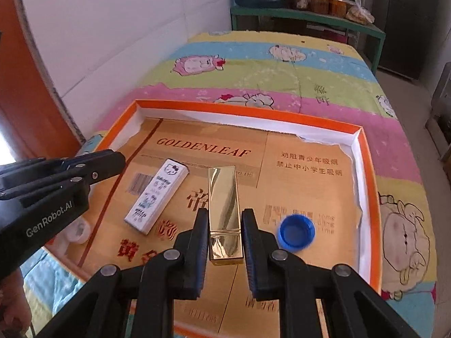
[INFO] width across the shiny gold rectangular metal case: 0.7 inches.
[INFO] the shiny gold rectangular metal case compared to the shallow orange-rimmed cardboard tray, nearer: The shiny gold rectangular metal case.
[INFO] less depth (the blue plastic bottle cap vs the striped cartoon-print cloth): The blue plastic bottle cap.
